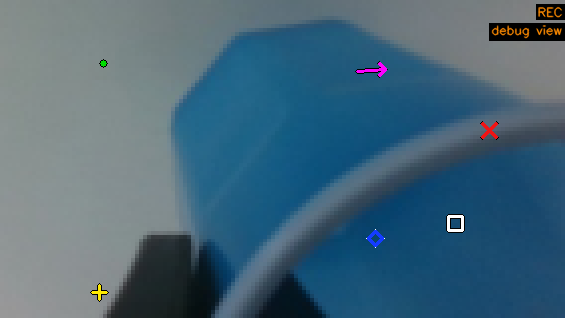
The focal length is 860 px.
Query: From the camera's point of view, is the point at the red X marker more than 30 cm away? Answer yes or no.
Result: no
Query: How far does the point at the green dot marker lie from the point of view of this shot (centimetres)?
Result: 18.9 cm
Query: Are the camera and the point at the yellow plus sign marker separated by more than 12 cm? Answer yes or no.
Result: yes
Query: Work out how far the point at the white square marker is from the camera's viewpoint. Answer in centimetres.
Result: 19.1 cm
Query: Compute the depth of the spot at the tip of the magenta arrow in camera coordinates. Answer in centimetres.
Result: 19.3 cm
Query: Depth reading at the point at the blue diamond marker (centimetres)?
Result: 18.6 cm
